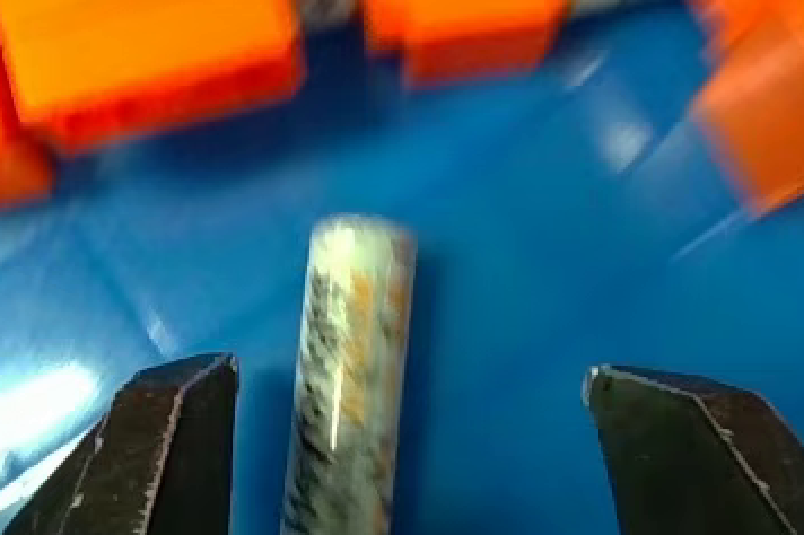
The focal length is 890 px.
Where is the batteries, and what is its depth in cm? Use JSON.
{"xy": [344, 409], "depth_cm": 10.7}
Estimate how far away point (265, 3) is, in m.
0.093
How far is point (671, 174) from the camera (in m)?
0.117
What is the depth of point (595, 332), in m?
0.114
